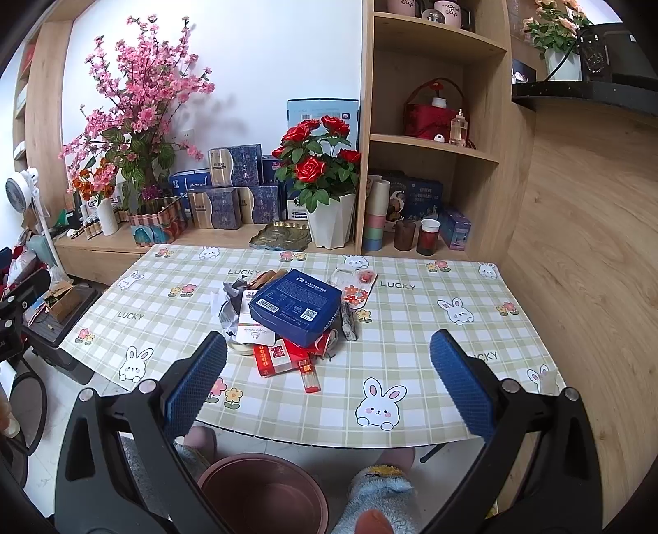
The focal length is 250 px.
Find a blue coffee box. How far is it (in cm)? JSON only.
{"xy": [297, 305], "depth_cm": 43.6}
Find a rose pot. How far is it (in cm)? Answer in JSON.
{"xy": [329, 218], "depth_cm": 76.5}
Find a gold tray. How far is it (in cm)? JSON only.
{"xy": [280, 236], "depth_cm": 90.9}
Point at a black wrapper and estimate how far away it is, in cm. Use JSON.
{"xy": [348, 321], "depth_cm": 46.3}
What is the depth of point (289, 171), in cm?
67.9
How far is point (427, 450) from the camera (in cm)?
63.5
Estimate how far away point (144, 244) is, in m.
0.845
